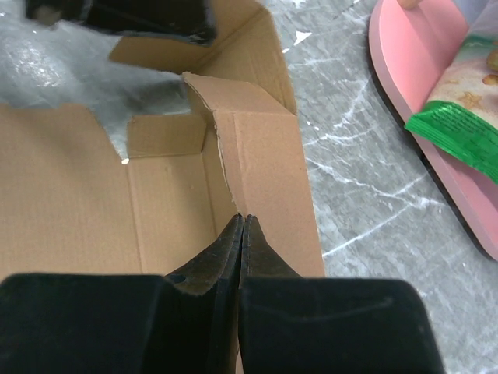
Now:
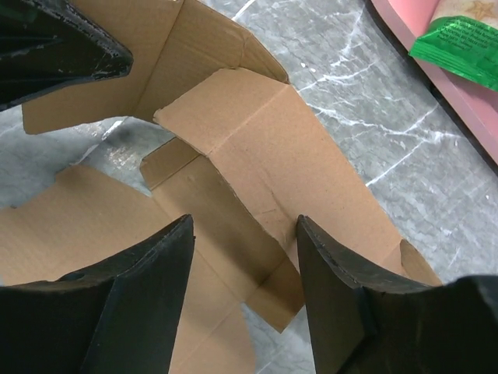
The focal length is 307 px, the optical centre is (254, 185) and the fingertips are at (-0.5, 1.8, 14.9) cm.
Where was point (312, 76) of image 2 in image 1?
[315, 134]
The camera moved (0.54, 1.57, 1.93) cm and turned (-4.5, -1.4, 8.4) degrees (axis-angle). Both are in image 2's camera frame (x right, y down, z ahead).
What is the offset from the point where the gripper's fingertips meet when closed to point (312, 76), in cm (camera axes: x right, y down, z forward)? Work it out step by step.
In image 1: (315, 134)
Lens distortion: small
With the camera's turn undone = (315, 134) rotated by (4.5, 1.4, -8.4) degrees = (314, 99)
Shift in y = 99 - 76 = 23 px
Pixels from centre = 99 - 185 = -86 px
Depth = (focal length × move down - pixels from centre × move ahead) / shift = (307 × 1.57 - (-86) × 1.93) / 23 = (481.99 - (-165.98)) / 23 = 647.97 / 23 = 28.2 cm
Right of the camera = (x - centre x) × depth / focal length = (312 - 254) × 28.2 / 307 = 5.3 cm
Down from the camera = (y - centre y) × depth / focal length = (76 - 185) × 28.2 / 307 = -10.0 cm
From the fingertips = (right, down, depth) - fingertips = (5.3, -10.0, 28.2) - (-0.5, 1.8, 14.9) = (5.8, -11.8, 13.3) cm
Would closing now pinch that exact spot? no
